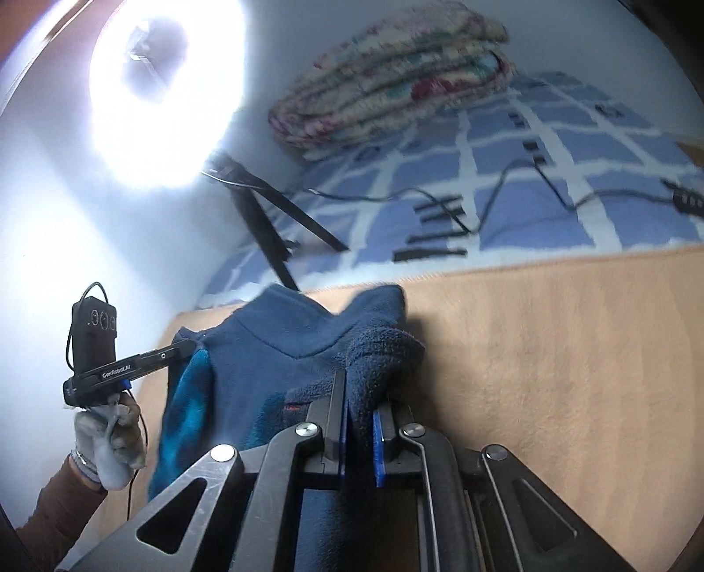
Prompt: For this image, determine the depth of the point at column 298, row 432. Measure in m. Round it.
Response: 0.08

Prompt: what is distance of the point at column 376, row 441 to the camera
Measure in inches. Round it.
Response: 3

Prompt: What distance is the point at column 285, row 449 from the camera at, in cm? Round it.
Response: 7

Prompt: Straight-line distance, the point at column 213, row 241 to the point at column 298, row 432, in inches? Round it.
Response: 29

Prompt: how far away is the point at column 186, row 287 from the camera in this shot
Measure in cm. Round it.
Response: 62

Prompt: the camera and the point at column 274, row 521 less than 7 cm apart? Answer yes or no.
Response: yes

